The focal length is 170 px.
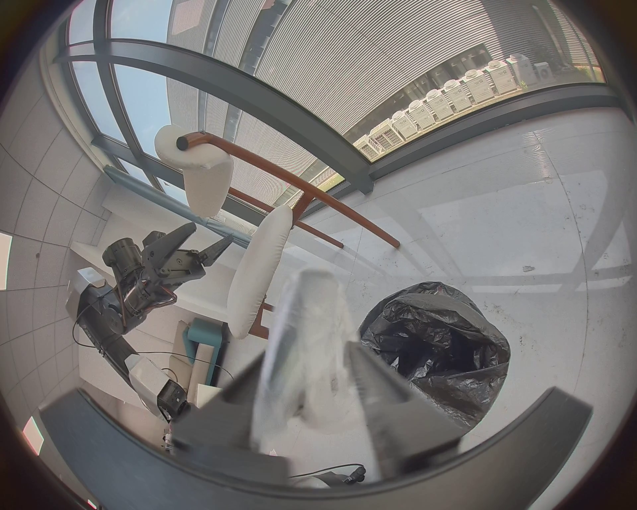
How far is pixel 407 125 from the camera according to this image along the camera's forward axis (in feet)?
1.955

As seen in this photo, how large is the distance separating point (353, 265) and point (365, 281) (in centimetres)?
12.1

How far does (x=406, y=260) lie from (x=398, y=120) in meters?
0.622

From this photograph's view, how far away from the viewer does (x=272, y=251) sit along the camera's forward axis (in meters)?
0.357

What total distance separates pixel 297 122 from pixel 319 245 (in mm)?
725

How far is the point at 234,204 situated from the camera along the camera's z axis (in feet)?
5.305

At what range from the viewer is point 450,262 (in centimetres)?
42.3

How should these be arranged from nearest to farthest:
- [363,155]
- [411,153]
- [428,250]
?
[428,250]
[411,153]
[363,155]

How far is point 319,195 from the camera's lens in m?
0.441

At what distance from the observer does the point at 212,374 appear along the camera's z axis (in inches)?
82.98

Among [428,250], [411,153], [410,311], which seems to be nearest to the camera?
[410,311]

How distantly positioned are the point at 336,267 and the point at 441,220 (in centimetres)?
52.7

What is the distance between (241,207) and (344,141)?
1.277m

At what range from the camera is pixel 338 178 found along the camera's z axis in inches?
43.61

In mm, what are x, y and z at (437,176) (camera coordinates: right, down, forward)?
(472, -315, 554)

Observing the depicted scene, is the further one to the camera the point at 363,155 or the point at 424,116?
the point at 363,155

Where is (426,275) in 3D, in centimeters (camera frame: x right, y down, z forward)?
(33.7, 5.6, 47.4)

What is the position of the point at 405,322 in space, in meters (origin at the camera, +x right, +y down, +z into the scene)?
(0.159, 0.118, 0.278)

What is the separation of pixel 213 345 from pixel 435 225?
2.992m

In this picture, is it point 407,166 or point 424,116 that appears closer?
point 424,116

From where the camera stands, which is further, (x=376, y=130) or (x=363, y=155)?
(x=363, y=155)

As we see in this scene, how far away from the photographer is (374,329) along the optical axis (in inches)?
11.62

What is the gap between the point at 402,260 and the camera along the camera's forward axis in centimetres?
57.1
